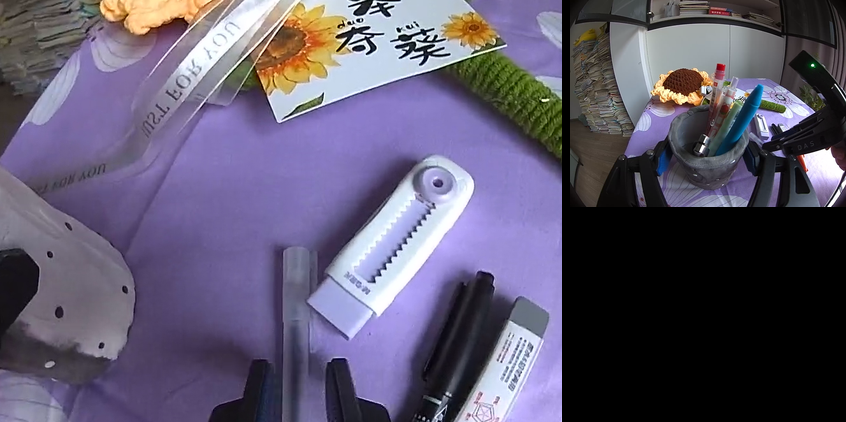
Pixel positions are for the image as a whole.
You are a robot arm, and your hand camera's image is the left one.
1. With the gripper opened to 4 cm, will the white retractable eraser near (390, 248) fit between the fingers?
yes
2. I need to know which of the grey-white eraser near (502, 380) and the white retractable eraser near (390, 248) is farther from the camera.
That would be the white retractable eraser.
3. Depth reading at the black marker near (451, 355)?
Around 11.9 cm.
